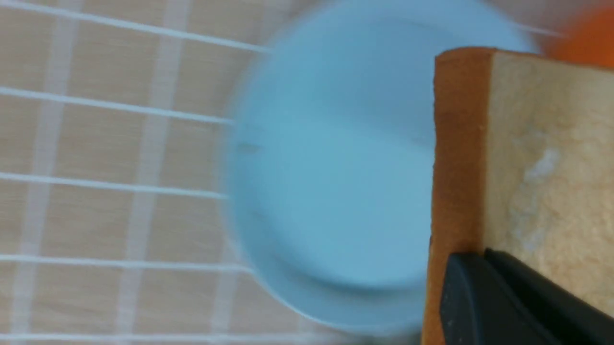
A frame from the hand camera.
Based on this photo, what's the distance between the spot at pixel (510,277) and the spot at pixel (577,176)?
a) 2.9 cm
b) 5.4 cm
c) 10.4 cm
Answer: b)
Distance, the spot at pixel (564,106) to the spot at pixel (379,311)?
a) 15.5 cm
b) 10.2 cm
Answer: a)
The spot at pixel (427,30) — depth?
a) 23.4 cm
b) 11.5 cm
Answer: a)
Need the closer of the spot at pixel (510,277) and the spot at pixel (564,106) to the camera.
a) the spot at pixel (510,277)
b) the spot at pixel (564,106)
Answer: a)
If I'm looking through this camera, how far away is the spot at pixel (216,188)?
a) 22.7 cm
b) 15.9 cm
Answer: a)
Between the spot at pixel (216,188) and the spot at pixel (427,30), how far is it?
a) 7.9 cm
b) 14.1 cm
Answer: b)
camera to the spot at pixel (379,311) distance pls
a) 44.9 cm
b) 24.5 cm
Answer: b)
